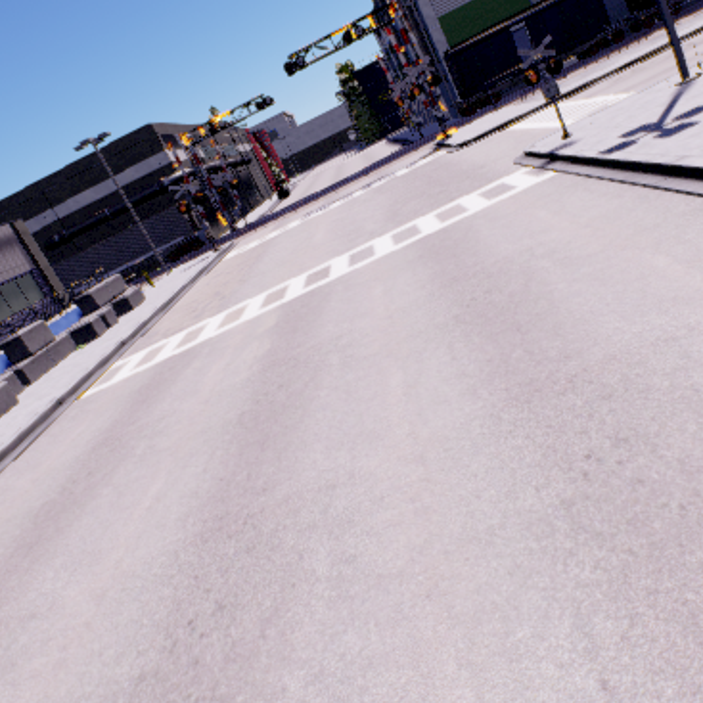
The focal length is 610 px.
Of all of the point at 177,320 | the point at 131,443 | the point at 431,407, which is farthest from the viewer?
the point at 177,320

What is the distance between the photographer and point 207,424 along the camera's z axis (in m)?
10.4

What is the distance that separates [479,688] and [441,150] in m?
34.2

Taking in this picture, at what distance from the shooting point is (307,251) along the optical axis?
23.1 metres

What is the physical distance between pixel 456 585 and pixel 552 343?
11.6 feet

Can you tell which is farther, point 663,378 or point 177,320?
point 177,320

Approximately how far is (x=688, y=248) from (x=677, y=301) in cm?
153

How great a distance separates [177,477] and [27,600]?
7.28ft

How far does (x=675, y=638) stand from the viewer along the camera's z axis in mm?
3496

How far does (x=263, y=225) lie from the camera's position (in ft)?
140

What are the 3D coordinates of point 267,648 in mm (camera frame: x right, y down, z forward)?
(-647, 2253, 4947)

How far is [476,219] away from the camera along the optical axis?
1488 cm

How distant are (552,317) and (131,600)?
5822mm

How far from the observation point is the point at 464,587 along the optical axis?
4.54 meters

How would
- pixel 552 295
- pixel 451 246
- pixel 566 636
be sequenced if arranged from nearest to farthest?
pixel 566 636 → pixel 552 295 → pixel 451 246

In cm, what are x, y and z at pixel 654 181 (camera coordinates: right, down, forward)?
(543, -309, 1074)

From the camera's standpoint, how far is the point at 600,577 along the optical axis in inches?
160

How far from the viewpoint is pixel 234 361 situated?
13310 millimetres

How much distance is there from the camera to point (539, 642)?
152 inches

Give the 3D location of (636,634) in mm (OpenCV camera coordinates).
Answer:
(1611, 1577, 3619)

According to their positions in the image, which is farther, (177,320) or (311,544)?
(177,320)

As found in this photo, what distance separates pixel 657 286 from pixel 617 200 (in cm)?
439

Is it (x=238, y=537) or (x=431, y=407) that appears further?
(x=431, y=407)
